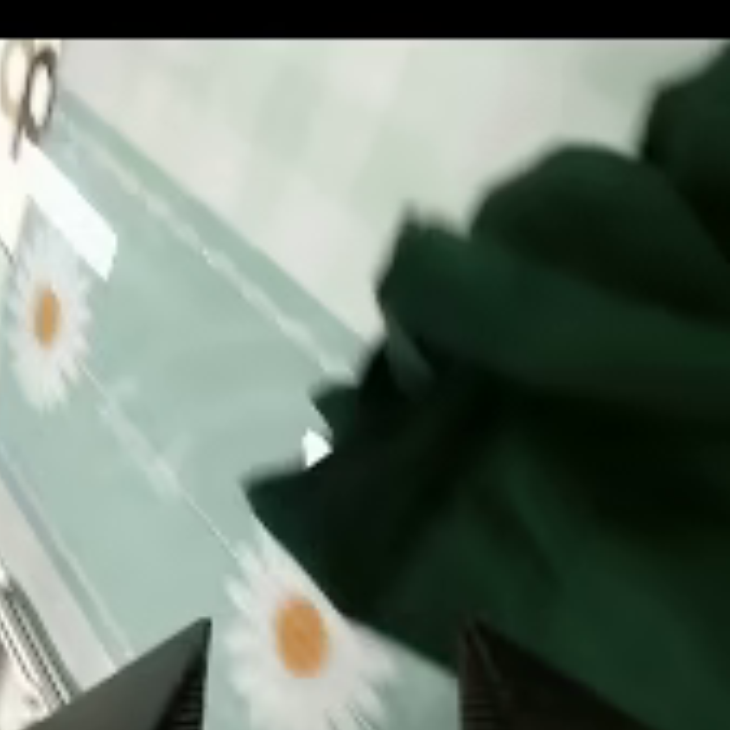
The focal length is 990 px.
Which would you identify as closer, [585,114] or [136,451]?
[585,114]

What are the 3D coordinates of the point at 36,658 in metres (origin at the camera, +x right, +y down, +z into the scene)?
(-0.223, 0.199, 0.651)

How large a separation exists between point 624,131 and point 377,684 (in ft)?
0.746

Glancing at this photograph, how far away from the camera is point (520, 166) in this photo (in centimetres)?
32.4

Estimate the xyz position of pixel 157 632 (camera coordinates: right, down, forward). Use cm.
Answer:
(-11.4, 14.7, 53.1)

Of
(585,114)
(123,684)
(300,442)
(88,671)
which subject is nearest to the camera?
(123,684)

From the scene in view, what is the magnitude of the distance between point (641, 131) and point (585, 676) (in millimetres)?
160

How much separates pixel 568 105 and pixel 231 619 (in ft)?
0.948

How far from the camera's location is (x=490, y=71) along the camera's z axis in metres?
0.328

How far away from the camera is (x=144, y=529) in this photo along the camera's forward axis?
0.536m

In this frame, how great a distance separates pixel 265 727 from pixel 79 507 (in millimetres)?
211

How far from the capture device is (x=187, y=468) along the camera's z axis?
1.625 ft

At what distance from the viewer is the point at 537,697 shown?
15.2 cm

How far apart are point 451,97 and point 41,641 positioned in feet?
1.597

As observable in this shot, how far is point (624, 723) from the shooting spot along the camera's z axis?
5.60 inches

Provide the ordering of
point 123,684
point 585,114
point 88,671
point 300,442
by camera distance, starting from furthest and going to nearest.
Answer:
point 88,671 → point 300,442 → point 585,114 → point 123,684

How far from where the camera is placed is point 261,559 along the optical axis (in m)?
0.448

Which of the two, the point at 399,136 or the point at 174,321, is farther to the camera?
the point at 174,321

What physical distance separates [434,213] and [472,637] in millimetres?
202

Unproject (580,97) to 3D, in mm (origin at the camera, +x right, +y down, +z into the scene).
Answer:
(63, -78, 302)

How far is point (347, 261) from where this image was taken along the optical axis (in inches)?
15.32

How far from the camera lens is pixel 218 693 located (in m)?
0.485

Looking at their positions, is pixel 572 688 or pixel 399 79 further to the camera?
pixel 399 79
